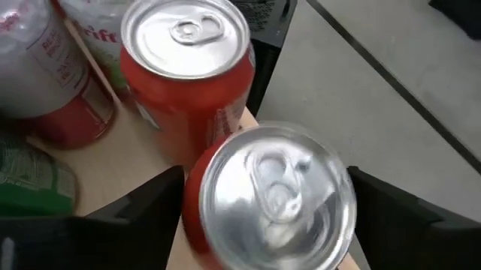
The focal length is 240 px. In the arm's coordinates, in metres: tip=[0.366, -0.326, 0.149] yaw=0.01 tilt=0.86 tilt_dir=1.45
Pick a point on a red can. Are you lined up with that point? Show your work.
Red can: pixel (271, 202)
Where the gripper would land, going straight down: (266, 177)
Error right in the picture ≈ -0.004 m
Error up in the picture ≈ -0.017 m
Picture right, in the arm's axes = (cos(yaw), sin(yaw)) = (cos(0.01), sin(0.01)) = (1.000, 0.010)
Picture up, in the arm's axes = (-sin(yaw), cos(yaw)) = (-0.010, 1.000)
Move = error right × picture right + error up × picture up = -0.004 × (1.000, 0.010) + (-0.017) × (-0.010, 1.000) = (-0.004, -0.017) m
Goal = tip + move = (0.366, -0.326) + (-0.004, -0.017) = (0.362, -0.343) m
Distance to move = √((-0.004)² + (-0.017)²) = 0.017 m
Lined up (within 0.02 m)? 0.017 < 0.02, so yes
